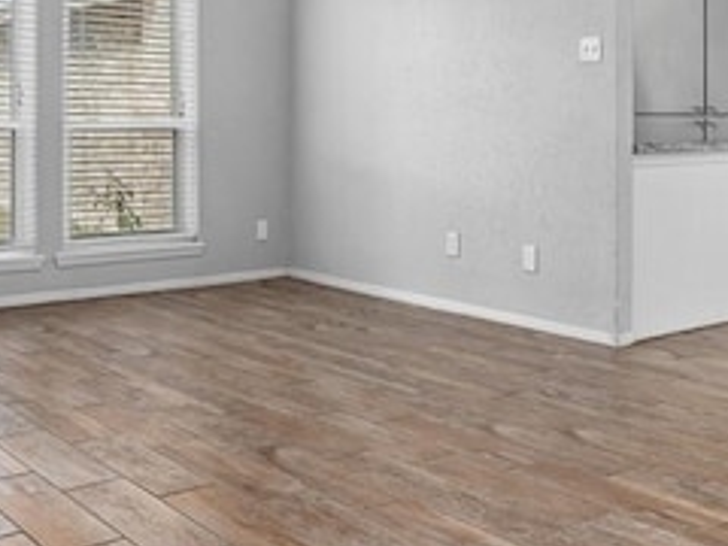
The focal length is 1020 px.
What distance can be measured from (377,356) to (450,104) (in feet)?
5.48

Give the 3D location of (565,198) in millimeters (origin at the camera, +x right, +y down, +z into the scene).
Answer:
(970, -379, 5069)

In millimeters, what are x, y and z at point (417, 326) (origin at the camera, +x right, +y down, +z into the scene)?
(254, 252, 5305)

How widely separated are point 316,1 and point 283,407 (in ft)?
11.1

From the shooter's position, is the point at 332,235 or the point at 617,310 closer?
the point at 617,310

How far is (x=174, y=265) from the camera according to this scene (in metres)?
6.19

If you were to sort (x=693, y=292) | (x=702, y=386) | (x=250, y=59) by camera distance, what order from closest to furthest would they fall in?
(x=702, y=386) → (x=693, y=292) → (x=250, y=59)

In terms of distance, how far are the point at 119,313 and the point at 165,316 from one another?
26cm

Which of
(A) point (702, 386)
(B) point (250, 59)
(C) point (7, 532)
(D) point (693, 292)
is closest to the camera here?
(C) point (7, 532)

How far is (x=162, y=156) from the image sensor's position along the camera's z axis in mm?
6130

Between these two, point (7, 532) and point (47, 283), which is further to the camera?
point (47, 283)

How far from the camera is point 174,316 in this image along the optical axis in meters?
5.37

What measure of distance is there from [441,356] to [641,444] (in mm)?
1296

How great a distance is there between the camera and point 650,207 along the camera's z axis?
504 centimetres

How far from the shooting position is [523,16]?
16.9 feet

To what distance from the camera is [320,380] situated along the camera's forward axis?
418 centimetres

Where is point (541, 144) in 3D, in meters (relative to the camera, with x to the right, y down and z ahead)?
(0.88, -0.66, 5.16)

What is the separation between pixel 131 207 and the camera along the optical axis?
6046mm

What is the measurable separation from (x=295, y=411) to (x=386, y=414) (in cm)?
32

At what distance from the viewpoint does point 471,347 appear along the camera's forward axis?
4850 millimetres

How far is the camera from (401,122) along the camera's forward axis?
19.4ft

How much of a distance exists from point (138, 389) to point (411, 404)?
104 cm

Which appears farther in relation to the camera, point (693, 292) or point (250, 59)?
point (250, 59)
